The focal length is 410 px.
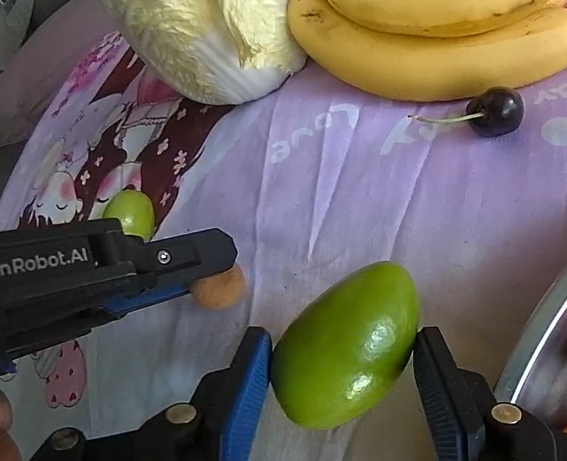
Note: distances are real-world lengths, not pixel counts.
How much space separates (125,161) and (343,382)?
0.295 m

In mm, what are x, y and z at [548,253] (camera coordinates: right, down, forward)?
(101, 9, 132)

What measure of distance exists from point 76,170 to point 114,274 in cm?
31.2

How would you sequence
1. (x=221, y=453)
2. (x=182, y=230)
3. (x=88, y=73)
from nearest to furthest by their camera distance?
(x=221, y=453), (x=182, y=230), (x=88, y=73)

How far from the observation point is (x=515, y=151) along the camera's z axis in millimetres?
156

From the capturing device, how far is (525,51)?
156mm

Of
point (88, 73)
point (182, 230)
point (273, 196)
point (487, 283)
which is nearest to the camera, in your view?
point (487, 283)

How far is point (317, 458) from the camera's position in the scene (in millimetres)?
151

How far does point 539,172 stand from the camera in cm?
14.6

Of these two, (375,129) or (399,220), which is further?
(375,129)

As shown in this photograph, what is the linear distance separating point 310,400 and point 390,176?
119mm

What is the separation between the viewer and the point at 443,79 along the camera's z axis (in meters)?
0.178

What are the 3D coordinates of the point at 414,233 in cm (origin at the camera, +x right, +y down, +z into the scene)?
(5.7, 0.1, 16.9)

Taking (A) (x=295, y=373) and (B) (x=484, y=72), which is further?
(B) (x=484, y=72)

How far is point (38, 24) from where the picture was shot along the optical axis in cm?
138.0

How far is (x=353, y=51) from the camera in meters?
0.193

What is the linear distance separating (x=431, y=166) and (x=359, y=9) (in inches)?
3.30

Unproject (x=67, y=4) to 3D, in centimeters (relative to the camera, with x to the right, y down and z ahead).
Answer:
(-86.5, -84.9, 122.8)

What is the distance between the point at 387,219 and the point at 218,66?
0.127m

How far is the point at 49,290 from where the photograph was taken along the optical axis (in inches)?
3.51

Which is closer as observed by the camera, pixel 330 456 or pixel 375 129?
pixel 330 456

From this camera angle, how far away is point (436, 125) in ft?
0.611

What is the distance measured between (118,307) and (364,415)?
0.110 m
